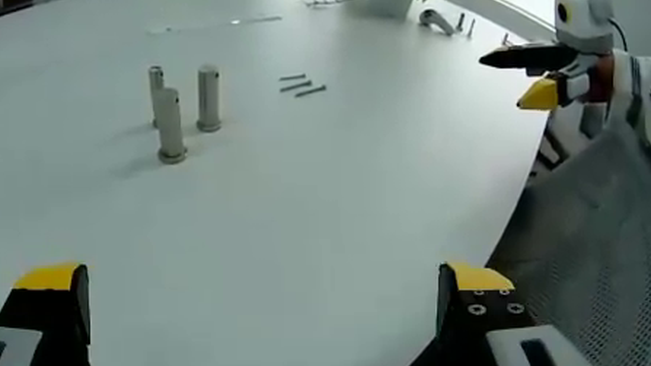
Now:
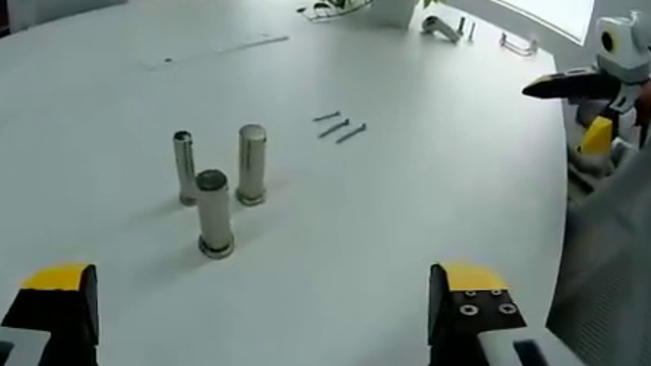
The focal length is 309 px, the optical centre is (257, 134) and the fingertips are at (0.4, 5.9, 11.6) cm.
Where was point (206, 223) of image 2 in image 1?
[162, 133]
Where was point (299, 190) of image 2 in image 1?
[253, 127]
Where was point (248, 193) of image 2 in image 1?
[205, 121]
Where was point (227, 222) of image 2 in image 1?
[179, 133]
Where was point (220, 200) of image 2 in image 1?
[172, 109]
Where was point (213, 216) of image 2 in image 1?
[166, 123]
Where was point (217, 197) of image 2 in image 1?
[169, 106]
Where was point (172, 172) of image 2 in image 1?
[150, 107]
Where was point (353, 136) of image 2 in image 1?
[311, 93]
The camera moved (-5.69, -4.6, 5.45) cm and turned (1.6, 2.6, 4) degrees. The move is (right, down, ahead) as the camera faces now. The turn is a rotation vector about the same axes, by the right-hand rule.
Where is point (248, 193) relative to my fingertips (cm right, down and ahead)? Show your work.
In image 1: (205, 121)
Lens distortion: small
With the camera's turn undone = (205, 121) rotated by (-1.6, -2.6, -4) degrees = (190, 134)
Disparity in y = 134 - 193 = -59 px
Pixels from centre = 134 - 134 = 0 px
Depth = (focal length * move down - pixels from centre * move ahead) / disparity = (309 * (-4.6) - 0 * 5.45) / (-59) = (-1421.4 - 0) / (-59) = -1421.4 / (-59) = 24.1 cm
Right of the camera = (x - centre x) * depth / focal length = (248 - 257) * 24.1 / 309 = -0.7 cm
Down from the camera = (y - centre y) * depth / focal length = (193 - 134) * 24.1 / 309 = 4.6 cm
Offset = (right, down, depth) - fingertips = (-0.7, 4.6, 24.1) - (0.4, 5.9, 11.6) = (-1.1, -1.3, 12.5) cm
Between the fingers? no
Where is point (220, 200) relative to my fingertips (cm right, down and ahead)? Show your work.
In image 1: (172, 109)
Lens distortion: small
With the camera's turn undone = (172, 109) rotated by (-1.6, -2.6, -4) degrees = (156, 124)
Disparity in y = 124 - 200 = -76 px
Pixels from centre = 124 - 134 = -10 px
Depth = (focal length * move down - pixels from centre * move ahead) / disparity = (309 * (-4.6) - (-10) * 5.45) / (-76) = (-1421.4 - (-54.5)) / (-76) = -1366.9 / (-76) = 18.0 cm
Right of the camera = (x - centre x) * depth / focal length = (220 - 257) * 18.0 / 309 = -2.2 cm
Down from the camera = (y - centre y) * depth / focal length = (200 - 134) * 18.0 / 309 = 3.8 cm
Offset = (right, down, depth) - fingertips = (-2.2, 3.8, 18.0) - (0.4, 5.9, 11.6) = (-2.6, -2.1, 6.4) cm
Between the fingers? no
